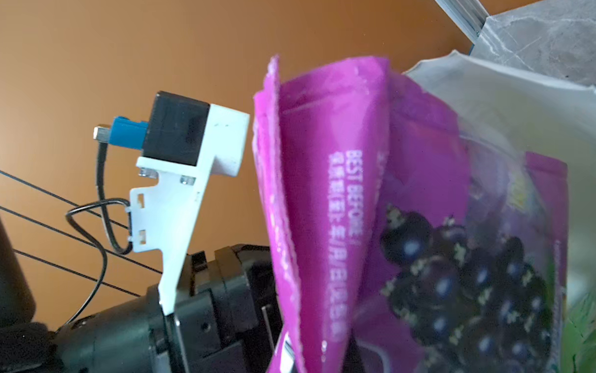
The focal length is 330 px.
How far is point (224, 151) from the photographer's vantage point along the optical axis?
0.16 meters

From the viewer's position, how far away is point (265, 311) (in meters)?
0.15

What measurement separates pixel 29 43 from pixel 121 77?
101 millimetres

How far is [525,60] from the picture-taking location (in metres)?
0.48

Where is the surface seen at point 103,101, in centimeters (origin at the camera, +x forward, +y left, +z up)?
(45.4, 25.6, 10.8)

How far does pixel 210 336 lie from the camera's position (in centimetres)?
13.2

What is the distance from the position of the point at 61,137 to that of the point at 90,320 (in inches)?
14.57

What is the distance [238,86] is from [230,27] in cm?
8.2

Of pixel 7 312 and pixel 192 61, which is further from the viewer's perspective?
pixel 192 61

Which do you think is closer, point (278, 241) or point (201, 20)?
point (278, 241)

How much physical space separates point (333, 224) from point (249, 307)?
80 millimetres

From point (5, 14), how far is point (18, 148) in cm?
15.0

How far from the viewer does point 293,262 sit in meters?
0.07

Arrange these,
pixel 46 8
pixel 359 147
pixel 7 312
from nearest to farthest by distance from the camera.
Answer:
pixel 359 147, pixel 7 312, pixel 46 8

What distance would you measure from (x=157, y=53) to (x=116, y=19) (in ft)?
0.20

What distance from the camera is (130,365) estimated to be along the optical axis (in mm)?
149

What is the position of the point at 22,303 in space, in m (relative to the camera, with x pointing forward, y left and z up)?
(0.144, 0.105, -0.041)

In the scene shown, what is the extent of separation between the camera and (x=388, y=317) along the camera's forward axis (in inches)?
3.77

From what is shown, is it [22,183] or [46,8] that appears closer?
[46,8]

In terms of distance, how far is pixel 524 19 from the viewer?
0.51 m

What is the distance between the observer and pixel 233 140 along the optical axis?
0.542 feet

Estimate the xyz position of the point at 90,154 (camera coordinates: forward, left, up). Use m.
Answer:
(0.463, 0.271, 0.043)

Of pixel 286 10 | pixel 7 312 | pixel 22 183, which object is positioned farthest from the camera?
pixel 286 10
